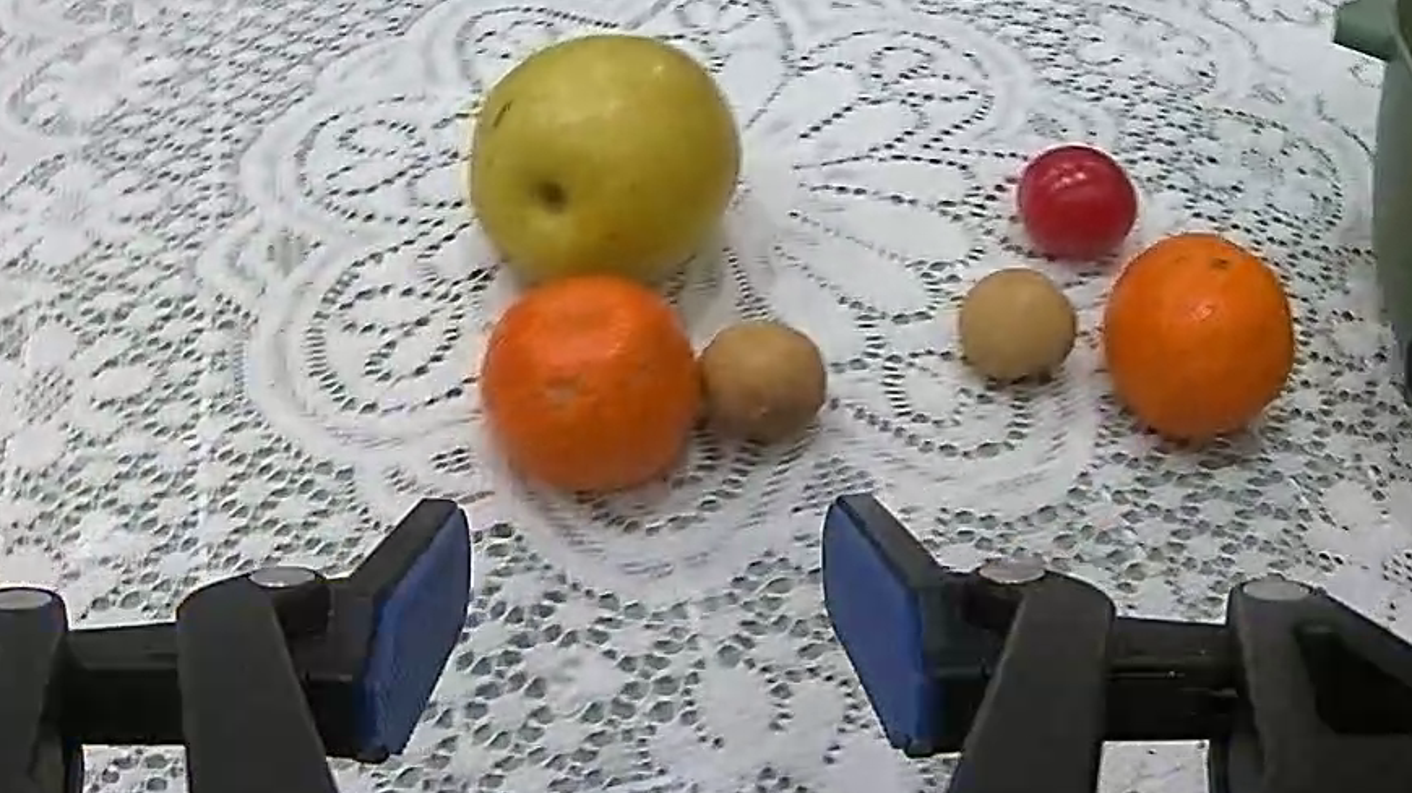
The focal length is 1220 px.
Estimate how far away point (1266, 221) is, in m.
0.32
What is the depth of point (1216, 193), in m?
0.33
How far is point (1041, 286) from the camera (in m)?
0.26
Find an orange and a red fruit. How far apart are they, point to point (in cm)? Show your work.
Orange: at (588, 380), depth ≈ 22.8 cm
Red fruit: at (1075, 203), depth ≈ 29.2 cm
Offset in the image plane ≈ 12.4 cm
Depth offset = 29.2 - 22.8 = 6.4 cm
Distance = √(offset in the image plane² + depth offset²) = √(12.4² + 6.4²) = 14.0 cm
